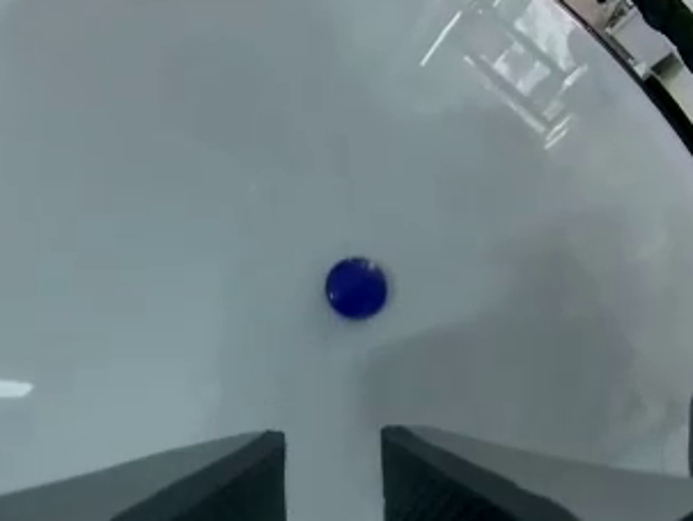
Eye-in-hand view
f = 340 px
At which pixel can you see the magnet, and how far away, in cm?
356,288, 21.1 centimetres
